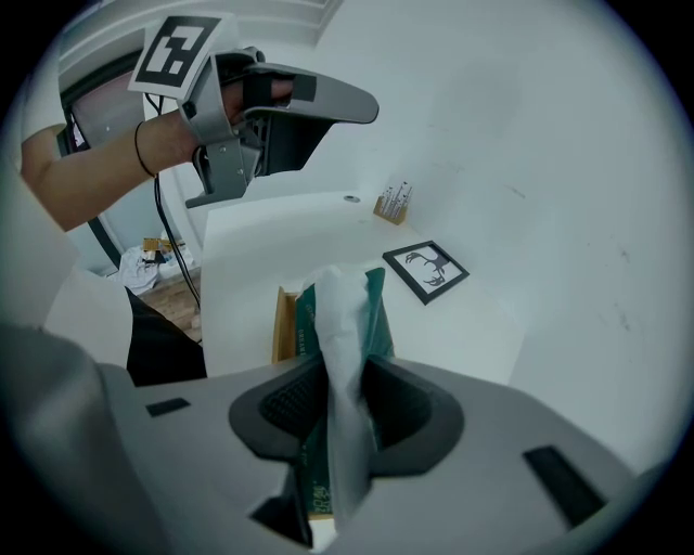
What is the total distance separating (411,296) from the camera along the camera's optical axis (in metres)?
0.313

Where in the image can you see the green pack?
(375,314)

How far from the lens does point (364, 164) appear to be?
0.577 metres

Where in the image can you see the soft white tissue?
(343, 309)

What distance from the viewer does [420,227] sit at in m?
0.477

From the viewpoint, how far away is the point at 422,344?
9.70 inches

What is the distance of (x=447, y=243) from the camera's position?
0.416m

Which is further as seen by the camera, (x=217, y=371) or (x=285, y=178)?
(x=285, y=178)

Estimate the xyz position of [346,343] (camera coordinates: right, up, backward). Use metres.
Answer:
(-0.001, -0.043, -0.099)

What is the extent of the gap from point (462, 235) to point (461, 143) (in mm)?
232

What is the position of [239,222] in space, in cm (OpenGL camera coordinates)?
(-29.6, 14.5, -38.4)

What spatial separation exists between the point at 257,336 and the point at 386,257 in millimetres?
300

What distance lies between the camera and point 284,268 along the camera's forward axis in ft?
1.006

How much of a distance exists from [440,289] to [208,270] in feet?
1.589

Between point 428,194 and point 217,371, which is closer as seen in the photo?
point 217,371

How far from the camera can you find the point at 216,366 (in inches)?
6.62

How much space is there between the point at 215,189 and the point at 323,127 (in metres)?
0.107

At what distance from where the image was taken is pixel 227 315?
0.220m

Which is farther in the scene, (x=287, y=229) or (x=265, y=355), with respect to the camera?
(x=287, y=229)
